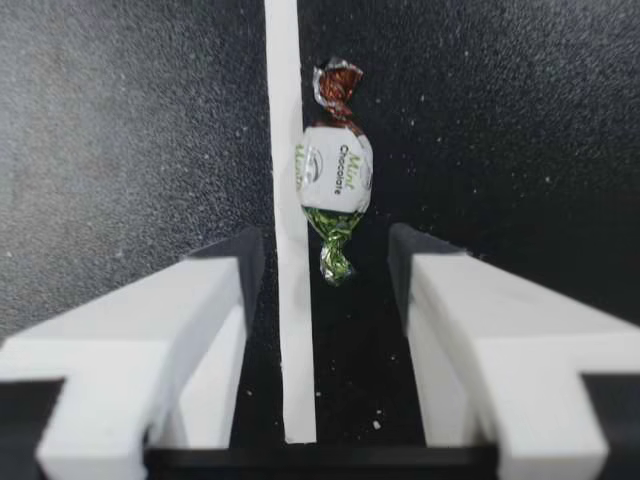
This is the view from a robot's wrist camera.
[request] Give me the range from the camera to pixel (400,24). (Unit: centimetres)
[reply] Its depth is about 16.4 cm.
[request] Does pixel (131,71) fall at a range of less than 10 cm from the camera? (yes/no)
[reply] no
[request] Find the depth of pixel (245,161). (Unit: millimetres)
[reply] About 167 mm.
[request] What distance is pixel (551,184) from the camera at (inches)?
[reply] 6.5 in, roughly.
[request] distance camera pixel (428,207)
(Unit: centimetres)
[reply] Somewhere near 16.7 cm.
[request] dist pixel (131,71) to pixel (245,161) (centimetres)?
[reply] Straight line: 3.8 cm.
